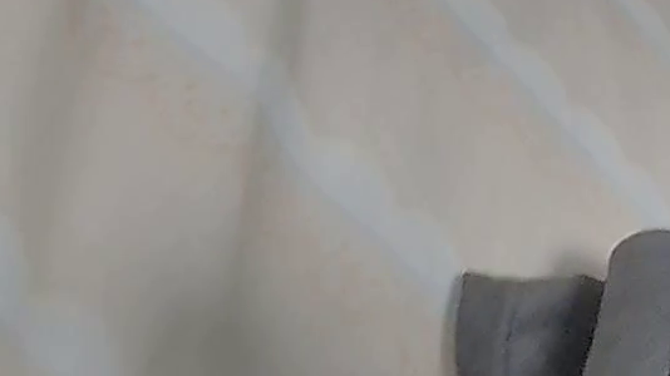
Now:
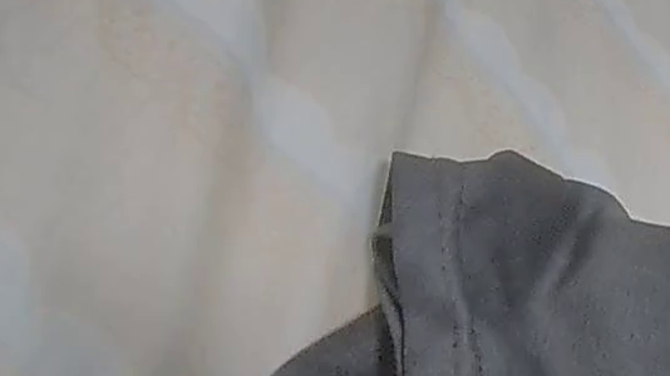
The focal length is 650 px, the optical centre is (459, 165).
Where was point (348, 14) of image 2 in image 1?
[115, 198]
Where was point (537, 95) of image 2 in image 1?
[391, 243]
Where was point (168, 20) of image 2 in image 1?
out of view
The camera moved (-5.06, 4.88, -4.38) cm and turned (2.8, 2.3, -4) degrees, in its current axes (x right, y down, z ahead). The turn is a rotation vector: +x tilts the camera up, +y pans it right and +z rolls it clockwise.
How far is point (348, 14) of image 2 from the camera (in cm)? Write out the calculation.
Same point in image 1: (115, 198)
Lens distortion: too large to triangulate
Estimated depth ≈ 17.2 cm
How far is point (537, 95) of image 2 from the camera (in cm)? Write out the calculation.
Same point in image 1: (391, 243)
Lens distortion: small
Corrected for the turn = (391, 243) rotated by (-2.8, -2.3, 4) degrees = (357, 270)
Disparity in x = 357 - 537 = -180 px
Pixels from centre = 357 - 459 = -102 px
Depth = (focal length * move right - pixels from centre * move ahead) / disparity = (650 * (-5.06) - (-102) * (-4.38)) / (-180) = (-3289 - 446.76) / (-180) = -3735.76 / (-180) = 20.8 cm
